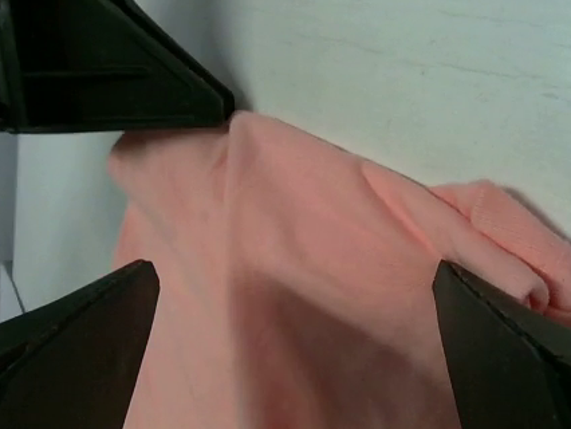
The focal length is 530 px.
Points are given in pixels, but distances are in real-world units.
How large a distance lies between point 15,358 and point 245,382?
0.378ft

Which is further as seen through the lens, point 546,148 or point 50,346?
point 546,148

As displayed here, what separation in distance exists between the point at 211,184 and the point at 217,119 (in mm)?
31

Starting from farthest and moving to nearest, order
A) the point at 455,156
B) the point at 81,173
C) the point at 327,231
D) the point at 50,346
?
the point at 81,173 > the point at 327,231 > the point at 455,156 > the point at 50,346

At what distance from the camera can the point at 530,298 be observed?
0.119m

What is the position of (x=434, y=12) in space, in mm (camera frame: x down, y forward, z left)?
(-60, 154, -45)

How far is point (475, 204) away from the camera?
0.134 m

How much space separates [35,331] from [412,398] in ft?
0.329

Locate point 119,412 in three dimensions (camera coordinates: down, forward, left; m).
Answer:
(0.047, 0.127, 0.040)

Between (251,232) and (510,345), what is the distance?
116 millimetres

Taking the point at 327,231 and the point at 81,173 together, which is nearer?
the point at 327,231

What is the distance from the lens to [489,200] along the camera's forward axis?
0.131 meters

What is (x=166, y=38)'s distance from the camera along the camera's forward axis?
0.227 meters

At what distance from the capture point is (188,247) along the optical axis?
23.2cm

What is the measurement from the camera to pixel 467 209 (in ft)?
0.446

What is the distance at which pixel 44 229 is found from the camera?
0.550 m

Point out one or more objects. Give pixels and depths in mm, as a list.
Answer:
- bunched pink cloth (292, 329): 180 mm

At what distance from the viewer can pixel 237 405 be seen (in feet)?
0.632
